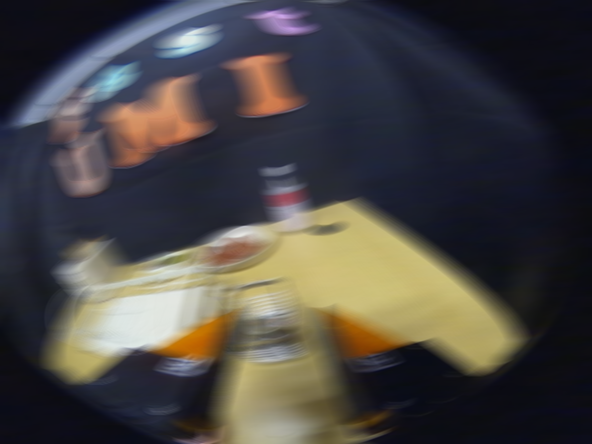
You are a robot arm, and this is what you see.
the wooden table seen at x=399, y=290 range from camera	254 millimeters
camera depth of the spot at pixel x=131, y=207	572 millimeters
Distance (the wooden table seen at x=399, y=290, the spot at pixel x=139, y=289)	580 millimeters
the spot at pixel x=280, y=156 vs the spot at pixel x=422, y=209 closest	the spot at pixel x=280, y=156
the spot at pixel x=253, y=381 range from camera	164 millimeters
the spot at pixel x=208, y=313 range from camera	277 millimeters
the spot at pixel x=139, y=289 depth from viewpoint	380 millimeters
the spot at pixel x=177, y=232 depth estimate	643 millimeters
